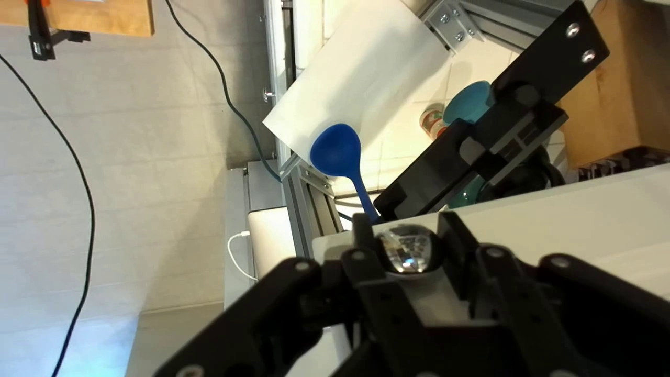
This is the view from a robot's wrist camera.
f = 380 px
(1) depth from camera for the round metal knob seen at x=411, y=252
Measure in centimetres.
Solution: 15 cm
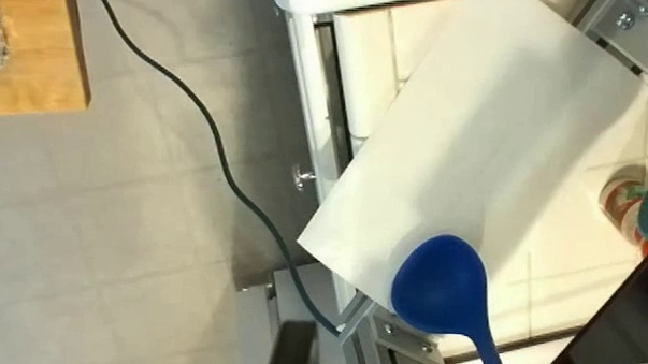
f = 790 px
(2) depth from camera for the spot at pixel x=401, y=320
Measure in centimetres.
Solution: 69 cm
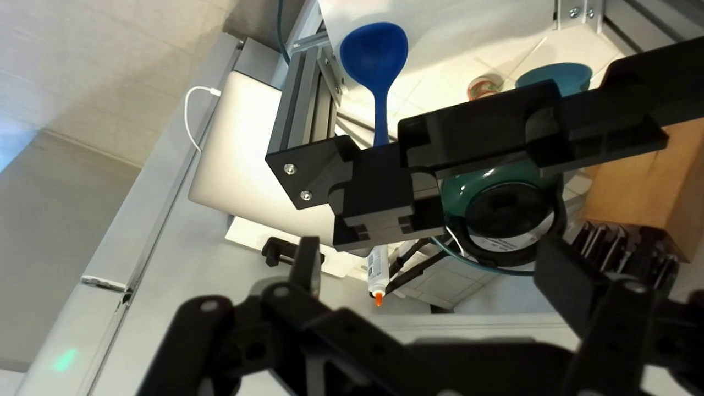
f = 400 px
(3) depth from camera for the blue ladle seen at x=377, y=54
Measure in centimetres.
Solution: 51 cm
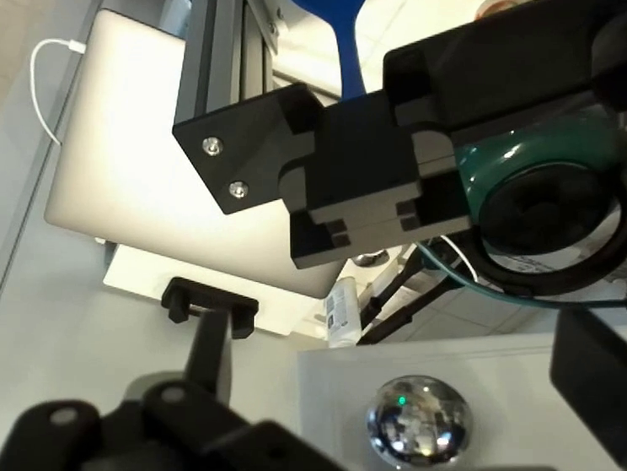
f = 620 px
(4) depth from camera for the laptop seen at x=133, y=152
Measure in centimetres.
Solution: 65 cm
